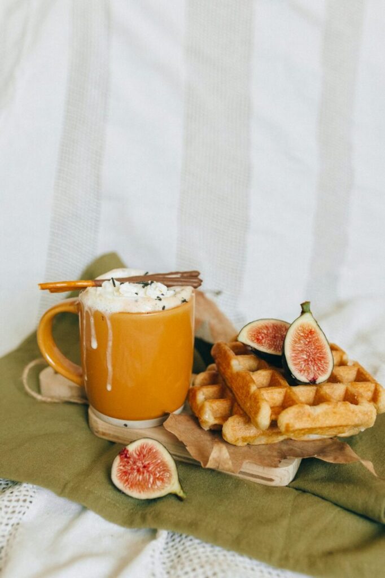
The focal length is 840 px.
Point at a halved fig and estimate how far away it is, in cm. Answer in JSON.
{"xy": [306, 351], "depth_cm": 61.2}
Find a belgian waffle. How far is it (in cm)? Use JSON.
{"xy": [284, 401], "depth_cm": 58.9}
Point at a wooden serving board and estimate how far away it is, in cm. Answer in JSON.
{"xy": [160, 434], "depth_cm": 61.8}
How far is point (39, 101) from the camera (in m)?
0.785
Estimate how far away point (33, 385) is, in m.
0.712
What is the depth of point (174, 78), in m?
0.824
